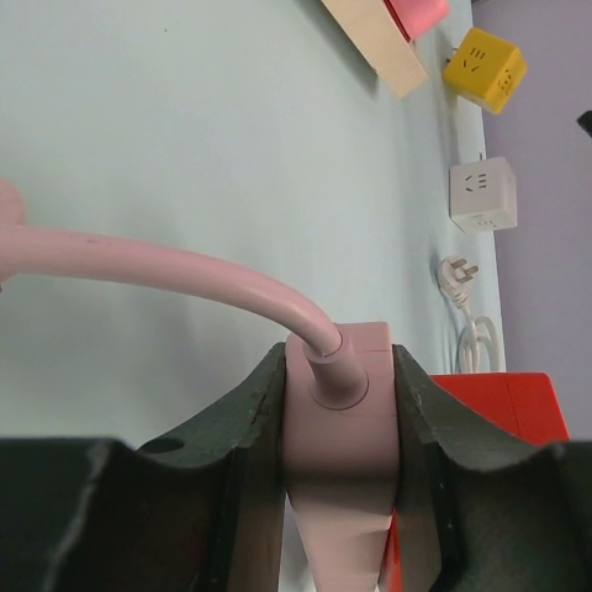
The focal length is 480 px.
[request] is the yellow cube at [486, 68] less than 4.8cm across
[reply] No
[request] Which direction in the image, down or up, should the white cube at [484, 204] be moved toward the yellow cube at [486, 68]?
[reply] Up
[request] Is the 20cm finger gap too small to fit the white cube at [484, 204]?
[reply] No
